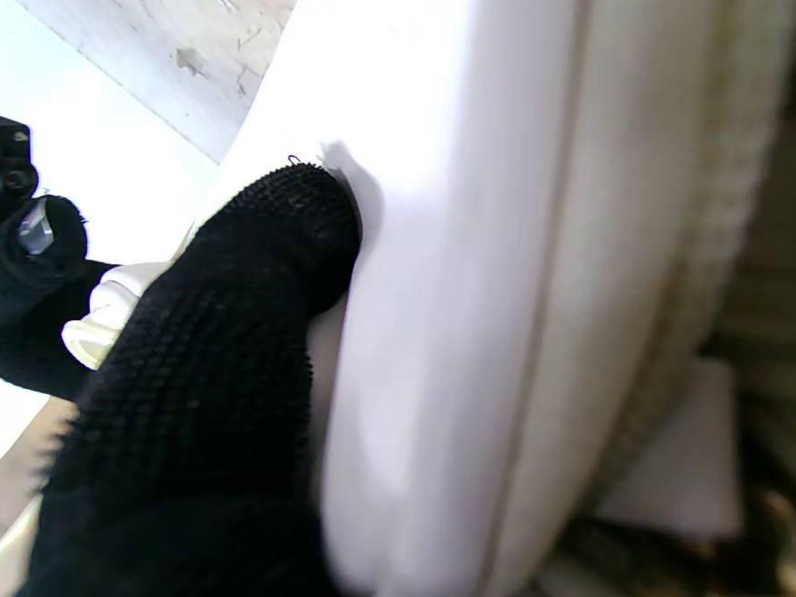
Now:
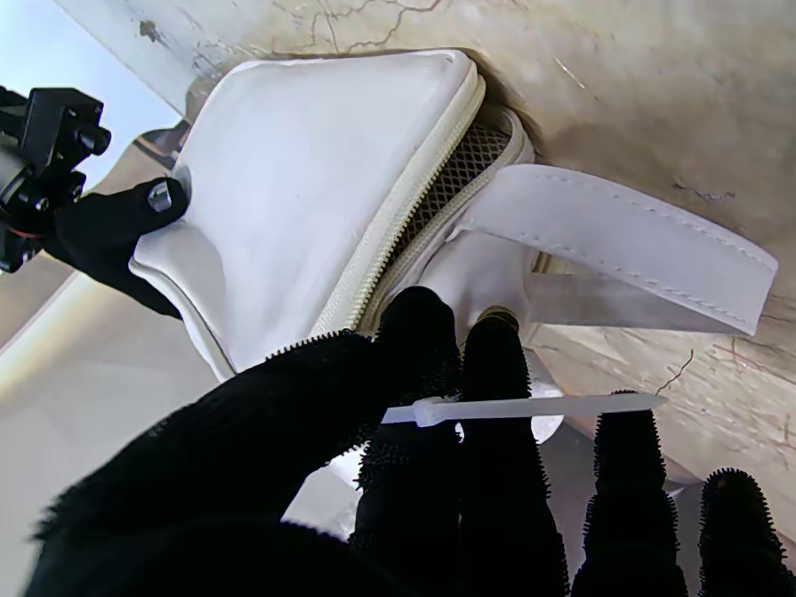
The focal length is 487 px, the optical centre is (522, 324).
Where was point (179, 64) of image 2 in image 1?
[224, 101]
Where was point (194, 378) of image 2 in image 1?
hidden
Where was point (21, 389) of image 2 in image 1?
hidden
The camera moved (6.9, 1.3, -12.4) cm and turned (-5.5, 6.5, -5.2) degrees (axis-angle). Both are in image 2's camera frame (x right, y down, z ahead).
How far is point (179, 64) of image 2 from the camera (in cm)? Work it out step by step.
Match in image 1: (224, 101)
Lens distortion: small
Without the rotation = (224, 101) rotated by (5.5, -6.5, 5.2) degrees = (149, -13)
Disparity in y = -13 - 64 = -77 px
Pixels from centre = -13 - 324 = -337 px
Depth = (focal length * move down - pixels from centre * move ahead) / disparity = (487 * 1.3 - (-337) * (-12.4)) / (-77) = (633.1 - 4178.8) / (-77) = -3545.7 / (-77) = 46.0 cm
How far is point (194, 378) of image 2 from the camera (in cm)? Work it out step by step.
Match in image 1: hidden, so can't triangulate
Depth ~ 74.3 cm
